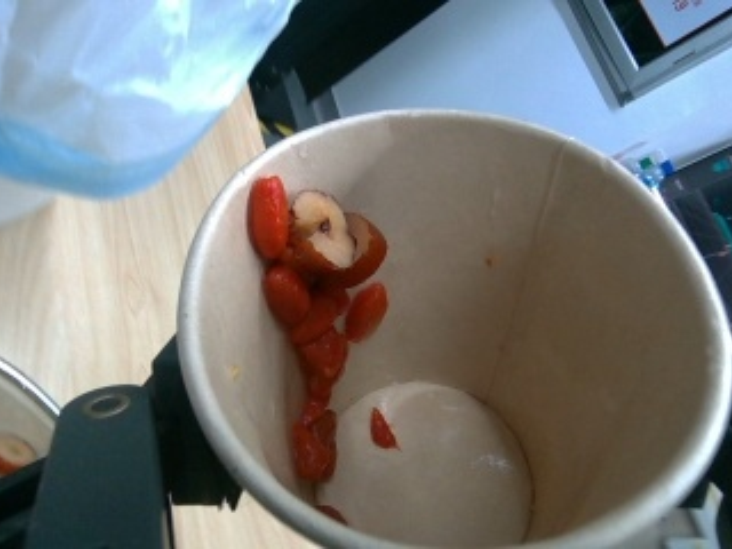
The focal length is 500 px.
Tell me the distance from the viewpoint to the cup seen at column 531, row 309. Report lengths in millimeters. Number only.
124
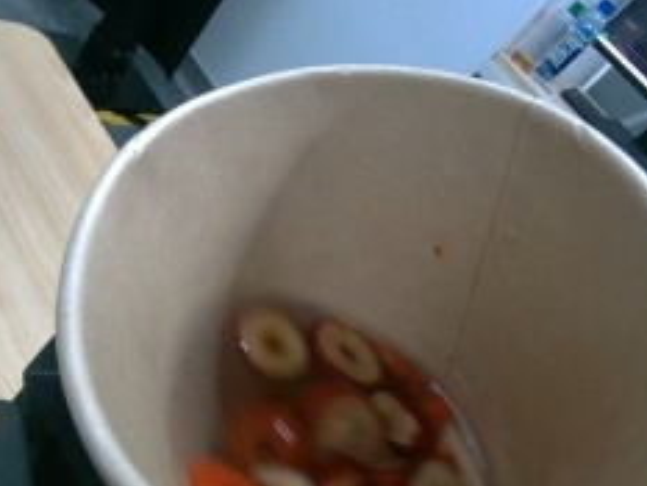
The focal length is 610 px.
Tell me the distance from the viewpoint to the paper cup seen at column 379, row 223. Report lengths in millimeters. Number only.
124
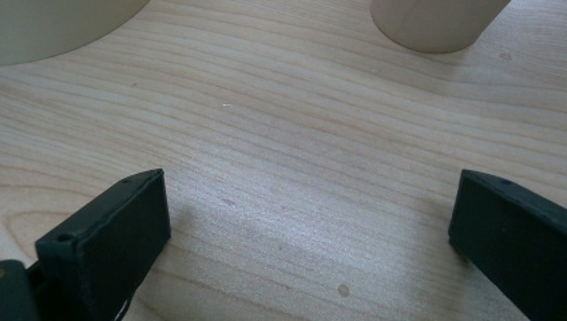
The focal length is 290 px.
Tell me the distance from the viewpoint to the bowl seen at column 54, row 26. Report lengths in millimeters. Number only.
124
